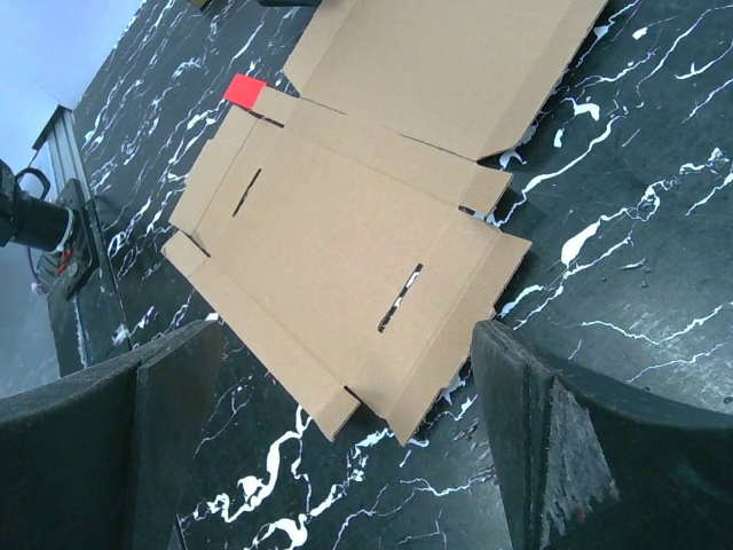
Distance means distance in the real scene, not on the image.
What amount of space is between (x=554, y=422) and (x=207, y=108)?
0.497 m

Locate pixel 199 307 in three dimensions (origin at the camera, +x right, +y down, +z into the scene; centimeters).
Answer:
(-14.8, 2.5, 39.7)

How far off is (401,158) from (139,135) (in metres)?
0.414

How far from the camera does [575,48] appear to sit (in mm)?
253

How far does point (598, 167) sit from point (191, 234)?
0.352 m

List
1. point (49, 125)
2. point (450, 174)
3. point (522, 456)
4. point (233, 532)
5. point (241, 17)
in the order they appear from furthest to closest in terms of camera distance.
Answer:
point (49, 125) → point (241, 17) → point (233, 532) → point (450, 174) → point (522, 456)

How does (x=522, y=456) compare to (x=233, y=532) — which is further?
(x=233, y=532)

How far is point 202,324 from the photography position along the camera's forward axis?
0.453 ft

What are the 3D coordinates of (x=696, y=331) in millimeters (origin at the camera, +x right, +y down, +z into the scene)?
(143, 23, 193)

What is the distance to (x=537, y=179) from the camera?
0.253m

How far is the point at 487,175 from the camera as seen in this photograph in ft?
0.855

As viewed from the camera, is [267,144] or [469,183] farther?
[267,144]

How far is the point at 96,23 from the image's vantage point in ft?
2.271

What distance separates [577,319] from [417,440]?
10.8cm

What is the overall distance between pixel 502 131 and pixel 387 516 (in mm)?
234

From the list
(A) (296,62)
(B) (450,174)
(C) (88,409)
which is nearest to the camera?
(C) (88,409)

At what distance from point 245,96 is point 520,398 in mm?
407

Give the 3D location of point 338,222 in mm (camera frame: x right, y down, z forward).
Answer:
(-21, -41, 329)

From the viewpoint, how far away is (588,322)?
0.717ft

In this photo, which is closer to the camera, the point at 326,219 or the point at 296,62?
the point at 326,219

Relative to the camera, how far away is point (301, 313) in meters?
0.326

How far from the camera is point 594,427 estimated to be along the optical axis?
7.3cm

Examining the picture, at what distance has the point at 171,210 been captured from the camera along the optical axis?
471 mm
